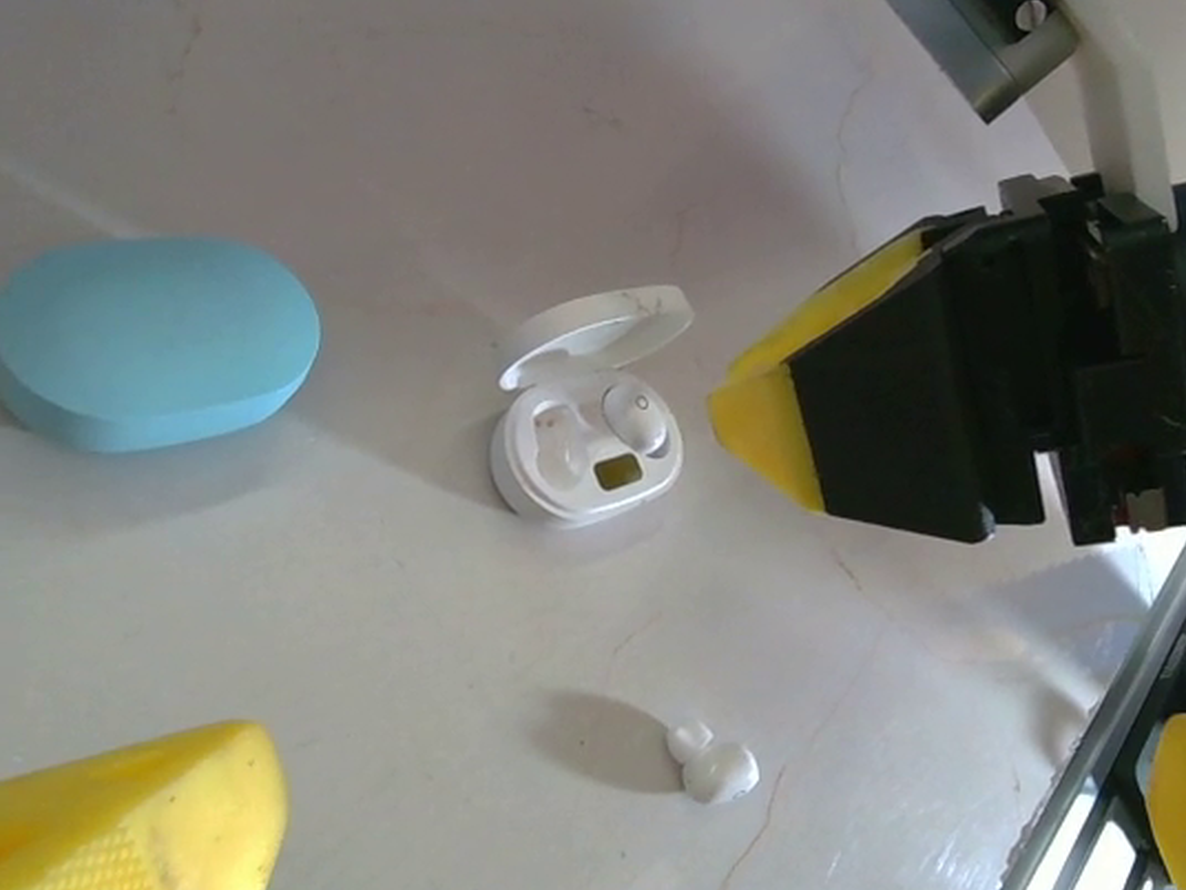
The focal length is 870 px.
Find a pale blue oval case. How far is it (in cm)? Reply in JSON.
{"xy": [147, 342], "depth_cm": 17.1}
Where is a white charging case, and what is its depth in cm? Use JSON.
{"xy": [563, 472], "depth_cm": 23.0}
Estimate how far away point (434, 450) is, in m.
0.229
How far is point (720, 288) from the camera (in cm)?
32.8
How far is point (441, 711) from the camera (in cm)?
20.4
